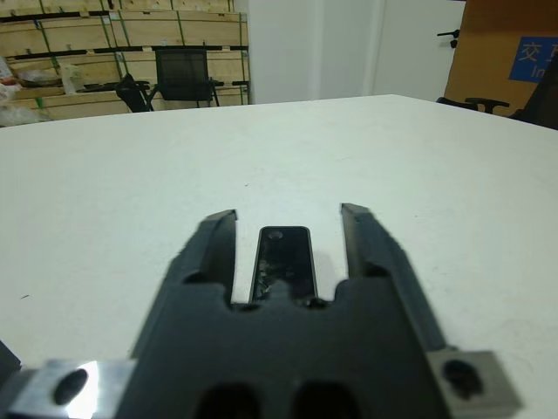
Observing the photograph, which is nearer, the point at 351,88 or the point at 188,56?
the point at 188,56

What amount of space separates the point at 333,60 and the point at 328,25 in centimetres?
27.6

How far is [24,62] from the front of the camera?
175.5 cm

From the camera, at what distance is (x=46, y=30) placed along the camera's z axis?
1.75 meters

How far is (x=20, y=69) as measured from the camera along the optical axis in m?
1.76

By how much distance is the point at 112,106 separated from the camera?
2087mm

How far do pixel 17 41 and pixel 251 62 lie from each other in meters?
1.72

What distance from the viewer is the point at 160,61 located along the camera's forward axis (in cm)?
198.6

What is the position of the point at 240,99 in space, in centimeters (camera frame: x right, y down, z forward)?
(-47.0, -122.1, 254.4)

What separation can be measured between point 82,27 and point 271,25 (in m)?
1.45

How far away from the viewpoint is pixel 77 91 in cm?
198.5

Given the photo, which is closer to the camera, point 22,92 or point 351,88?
point 22,92

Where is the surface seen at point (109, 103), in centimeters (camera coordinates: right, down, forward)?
(-144.0, -97.3, 207.1)

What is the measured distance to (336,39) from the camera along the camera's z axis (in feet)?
7.70

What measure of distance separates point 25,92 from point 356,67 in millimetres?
2725

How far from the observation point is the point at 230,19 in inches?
85.85

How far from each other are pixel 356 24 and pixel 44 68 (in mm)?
2529

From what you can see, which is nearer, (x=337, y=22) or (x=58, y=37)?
(x=58, y=37)

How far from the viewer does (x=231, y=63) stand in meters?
2.36

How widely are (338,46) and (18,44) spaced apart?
2498mm

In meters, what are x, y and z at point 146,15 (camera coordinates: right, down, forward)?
(-1.081, -1.600, 1.945)
